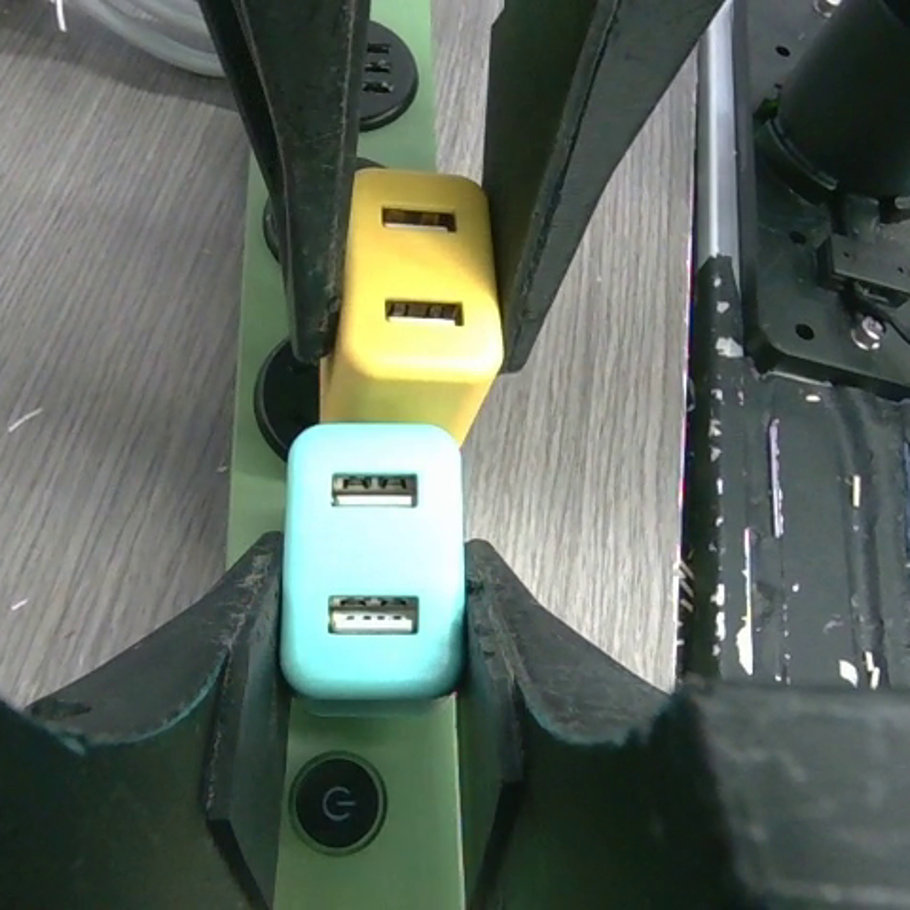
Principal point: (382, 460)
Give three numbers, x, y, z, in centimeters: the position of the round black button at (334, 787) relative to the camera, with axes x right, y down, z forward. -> (-0.8, 5.8, 14.5)
